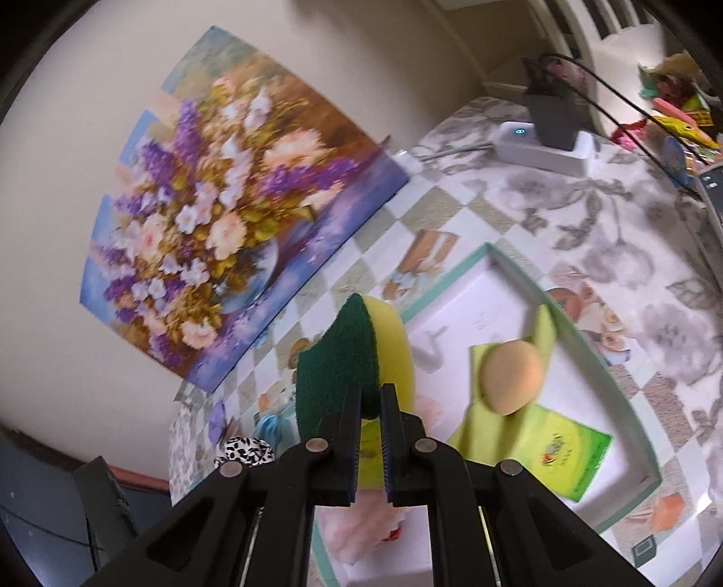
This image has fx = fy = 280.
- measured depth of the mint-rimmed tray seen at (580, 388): 5.8 inches
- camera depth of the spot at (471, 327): 8.8 inches
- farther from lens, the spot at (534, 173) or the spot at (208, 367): The spot at (208, 367)
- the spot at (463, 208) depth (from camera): 10.7 inches
